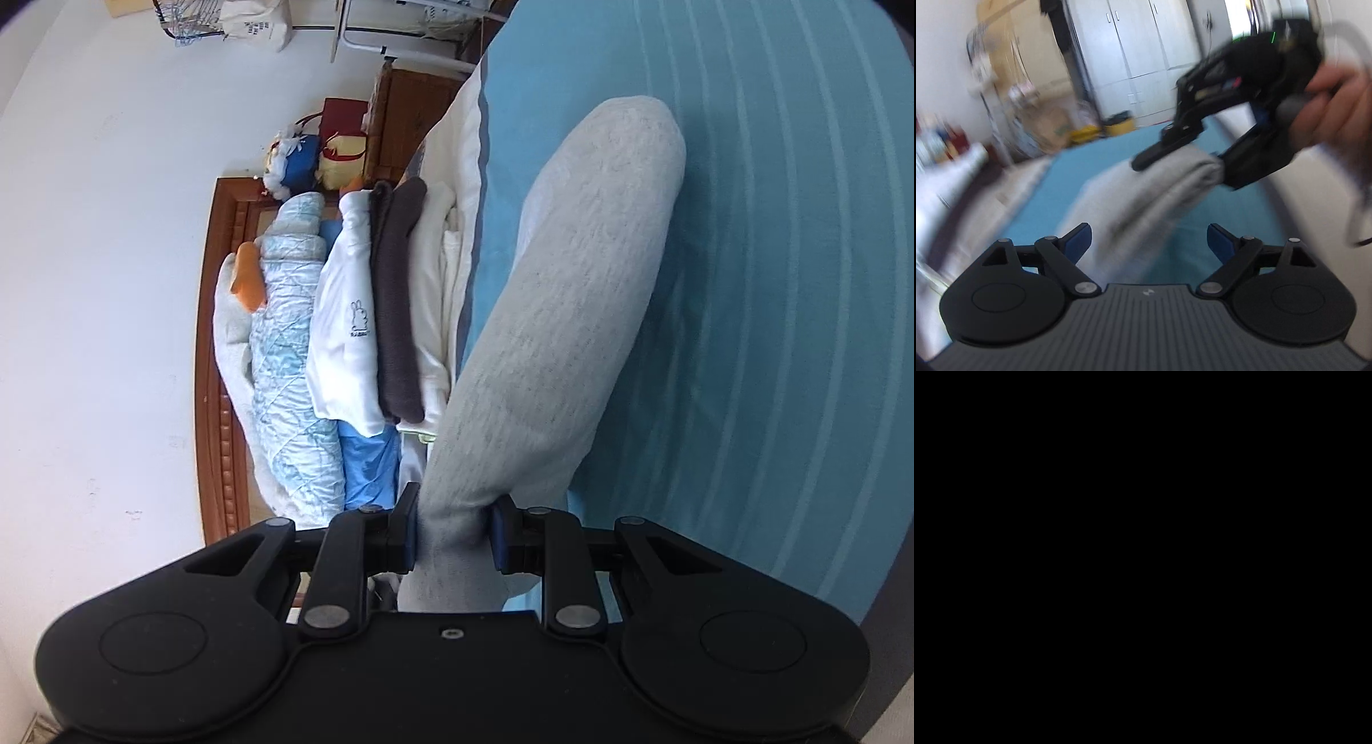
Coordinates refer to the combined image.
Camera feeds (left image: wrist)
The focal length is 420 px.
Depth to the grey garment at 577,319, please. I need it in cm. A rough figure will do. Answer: 12
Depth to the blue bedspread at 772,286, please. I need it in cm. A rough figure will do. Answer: 14
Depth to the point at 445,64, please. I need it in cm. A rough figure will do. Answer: 107
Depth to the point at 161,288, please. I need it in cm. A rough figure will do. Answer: 128
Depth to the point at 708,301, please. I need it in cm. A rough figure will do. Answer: 18
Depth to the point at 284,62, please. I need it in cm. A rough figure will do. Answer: 127
